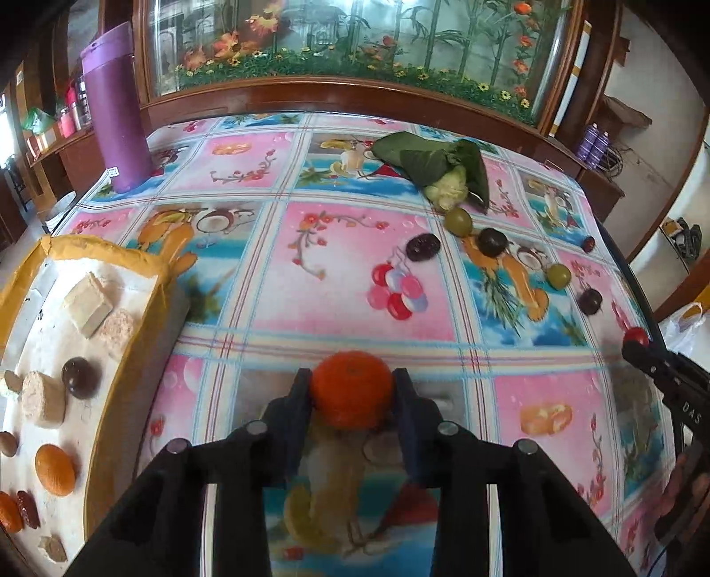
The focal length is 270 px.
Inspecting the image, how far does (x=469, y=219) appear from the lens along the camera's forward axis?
207mm

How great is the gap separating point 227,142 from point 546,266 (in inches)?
15.66

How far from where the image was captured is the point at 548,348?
0.163 metres

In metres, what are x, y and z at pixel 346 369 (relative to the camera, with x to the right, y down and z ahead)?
(-0.002, 0.023, 0.100)

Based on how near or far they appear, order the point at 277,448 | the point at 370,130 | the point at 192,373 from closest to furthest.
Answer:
1. the point at 277,448
2. the point at 192,373
3. the point at 370,130

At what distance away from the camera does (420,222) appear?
223 mm

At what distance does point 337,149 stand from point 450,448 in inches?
12.39

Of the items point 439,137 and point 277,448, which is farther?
point 439,137

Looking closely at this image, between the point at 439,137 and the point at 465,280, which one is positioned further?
the point at 439,137

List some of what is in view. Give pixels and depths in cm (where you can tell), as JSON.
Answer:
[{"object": "dark plum", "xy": [81, 377]}, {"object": "patterned tablecloth", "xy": [311, 275], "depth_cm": 17.5}, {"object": "tall purple bottle", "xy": [116, 111]}, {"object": "yellow-rimmed white tray", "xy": [147, 262], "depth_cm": 12.0}, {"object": "orange fruit", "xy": [54, 469]}, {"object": "flower-painted glass panel", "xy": [355, 45]}]

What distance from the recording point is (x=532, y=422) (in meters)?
0.130

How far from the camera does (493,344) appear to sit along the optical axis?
160mm

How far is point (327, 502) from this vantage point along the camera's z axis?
4.02 inches

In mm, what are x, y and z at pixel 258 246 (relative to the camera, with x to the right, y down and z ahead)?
(-67, -43, 187)

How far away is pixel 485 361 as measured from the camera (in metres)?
0.152

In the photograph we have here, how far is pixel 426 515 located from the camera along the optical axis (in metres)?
0.101

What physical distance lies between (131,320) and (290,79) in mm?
1054

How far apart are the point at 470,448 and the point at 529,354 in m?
0.133
